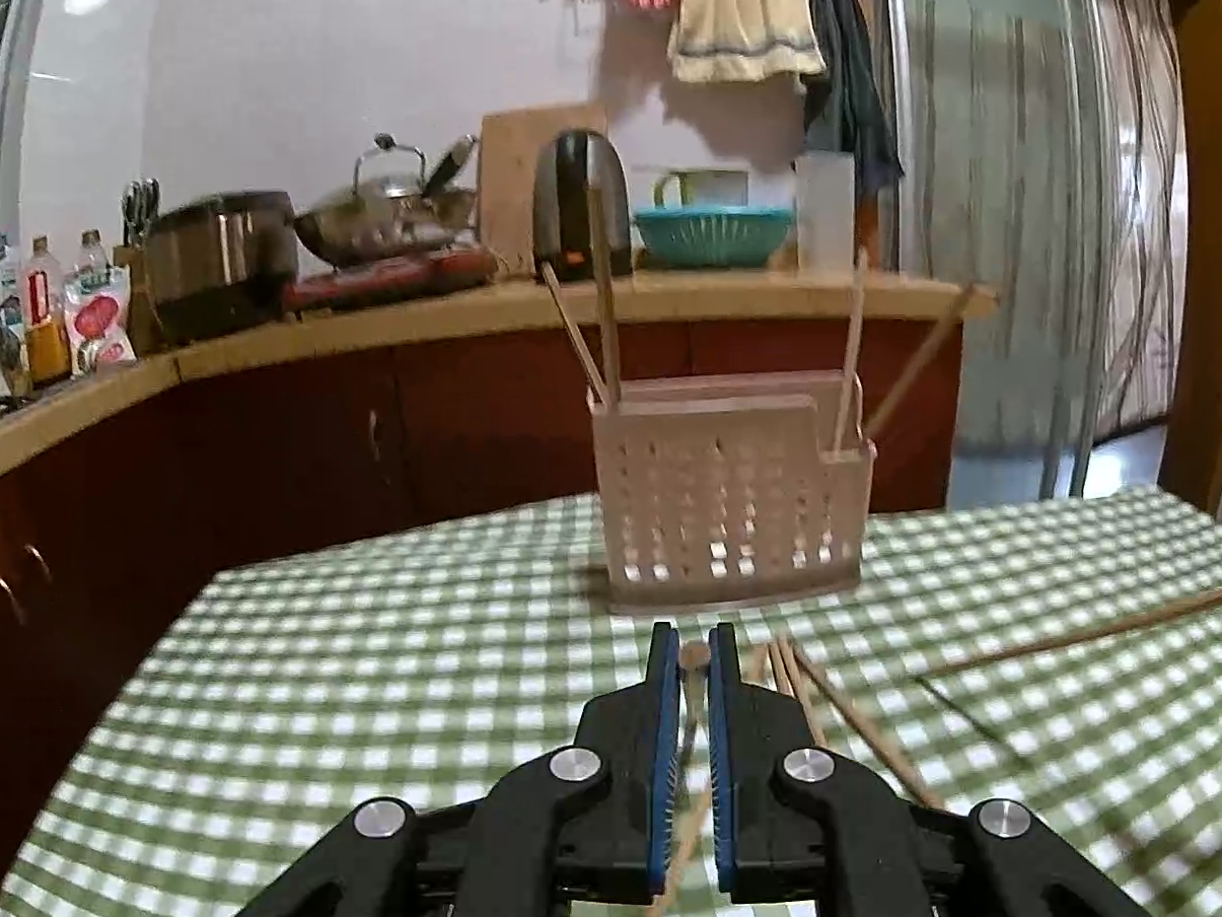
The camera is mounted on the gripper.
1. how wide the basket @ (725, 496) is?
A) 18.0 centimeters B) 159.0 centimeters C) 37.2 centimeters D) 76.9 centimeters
A) 18.0 centimeters
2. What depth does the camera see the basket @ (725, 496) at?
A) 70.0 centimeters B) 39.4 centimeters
B) 39.4 centimeters
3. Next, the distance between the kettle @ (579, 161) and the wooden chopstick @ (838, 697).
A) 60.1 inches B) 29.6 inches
B) 29.6 inches
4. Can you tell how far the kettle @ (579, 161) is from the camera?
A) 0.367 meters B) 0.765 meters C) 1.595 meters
B) 0.765 meters
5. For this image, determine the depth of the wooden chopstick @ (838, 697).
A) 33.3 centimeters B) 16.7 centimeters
A) 33.3 centimeters
